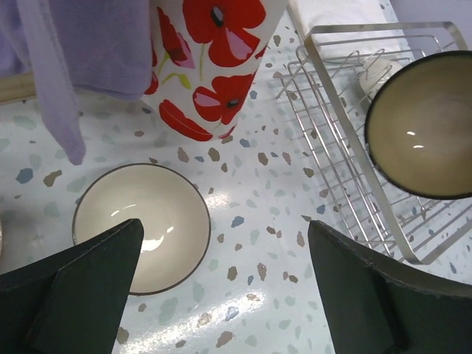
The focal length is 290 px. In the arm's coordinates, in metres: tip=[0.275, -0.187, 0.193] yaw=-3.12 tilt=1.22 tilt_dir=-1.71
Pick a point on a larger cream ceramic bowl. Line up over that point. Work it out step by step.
Larger cream ceramic bowl: at (418, 123)
Where the gripper would land: (163, 254)
Error right in the image ≈ 0.202 m
Error up in the image ≈ 0.117 m
Image right, in the arm's axes = (cos(yaw), sin(yaw)) = (cos(-3.12), sin(-3.12)) = (-1.000, -0.022)
Image up, in the arm's axes = (-sin(yaw), cos(yaw)) = (0.022, -1.000)
Move = error right × image right + error up × image up = 0.202 × (-1.000, -0.022) + 0.117 × (0.022, -1.000) = (-0.199, -0.121) m
Goal = tip + move = (0.275, -0.187) + (-0.199, -0.121) = (0.076, -0.308) m
Length of the move = √((-0.199)² + (-0.121)²) = 0.233 m
Lined up before moving (within 0.02 m)? 0.233 ≥ 0.02, so no
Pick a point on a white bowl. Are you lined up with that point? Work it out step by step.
White bowl: at (150, 193)
Where the gripper would land: (163, 254)
Error right in the image ≈ -0.020 m
Error up in the image ≈ 0.059 m
Image right, in the arm's axes = (cos(yaw), sin(yaw)) = (cos(-3.12), sin(-3.12)) = (-1.000, -0.022)
Image up, in the arm's axes = (-sin(yaw), cos(yaw)) = (0.022, -1.000)
Move = error right × image right + error up × image up = -0.020 × (-1.000, -0.022) + 0.059 × (0.022, -1.000) = (0.021, -0.059) m
Goal = tip + move = (0.275, -0.187) + (0.021, -0.059) = (0.296, -0.246) m
Length of the move = √(0.021² + (-0.059)²) = 0.063 m
Lined up (within 0.02 m)? 0.063 ≥ 0.02, so no
